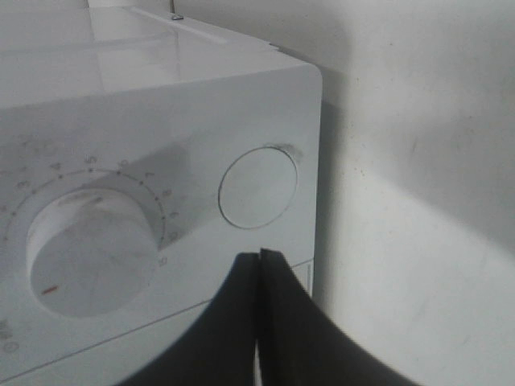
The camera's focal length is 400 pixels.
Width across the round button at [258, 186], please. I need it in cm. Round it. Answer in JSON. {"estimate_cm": 4}
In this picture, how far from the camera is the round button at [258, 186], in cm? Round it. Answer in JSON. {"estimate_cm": 16}
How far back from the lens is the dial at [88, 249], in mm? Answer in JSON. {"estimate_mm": 118}
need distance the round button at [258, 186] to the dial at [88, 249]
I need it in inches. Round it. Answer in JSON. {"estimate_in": 3}
